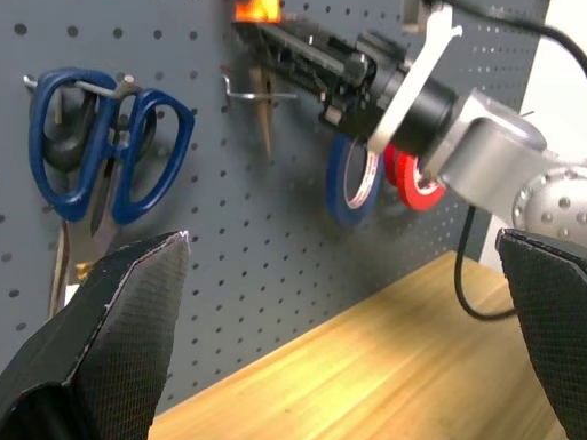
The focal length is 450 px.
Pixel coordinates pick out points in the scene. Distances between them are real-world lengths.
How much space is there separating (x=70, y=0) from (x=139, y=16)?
36mm

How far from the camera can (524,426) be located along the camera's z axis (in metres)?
0.417

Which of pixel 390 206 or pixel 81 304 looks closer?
pixel 81 304

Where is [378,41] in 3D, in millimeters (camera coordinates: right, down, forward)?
(49, -105, 259)

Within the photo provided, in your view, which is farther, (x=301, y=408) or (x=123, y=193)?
(x=301, y=408)

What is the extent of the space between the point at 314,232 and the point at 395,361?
16.6 centimetres

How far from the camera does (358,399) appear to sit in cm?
42.0

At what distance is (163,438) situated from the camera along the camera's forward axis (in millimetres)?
366

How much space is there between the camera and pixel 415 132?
0.269 meters

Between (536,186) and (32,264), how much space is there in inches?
11.34

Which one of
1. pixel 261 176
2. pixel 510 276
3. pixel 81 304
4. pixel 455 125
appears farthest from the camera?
pixel 261 176

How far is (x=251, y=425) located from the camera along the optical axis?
384 mm

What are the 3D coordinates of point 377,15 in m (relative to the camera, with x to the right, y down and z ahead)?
(0.072, -0.177, 0.379)

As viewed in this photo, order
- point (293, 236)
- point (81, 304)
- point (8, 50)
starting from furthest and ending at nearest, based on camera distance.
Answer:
point (293, 236)
point (8, 50)
point (81, 304)

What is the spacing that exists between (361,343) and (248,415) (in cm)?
15.0

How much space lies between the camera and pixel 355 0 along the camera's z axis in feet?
1.173

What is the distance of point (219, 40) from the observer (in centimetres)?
28.3

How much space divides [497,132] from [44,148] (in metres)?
0.241

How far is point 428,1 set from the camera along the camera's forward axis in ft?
0.796

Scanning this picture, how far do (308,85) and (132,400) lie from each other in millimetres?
234

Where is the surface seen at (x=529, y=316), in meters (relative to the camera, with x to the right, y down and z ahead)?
(0.048, 0.020, 0.091)

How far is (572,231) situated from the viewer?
24.0cm

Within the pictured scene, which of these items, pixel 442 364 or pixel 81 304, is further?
pixel 442 364
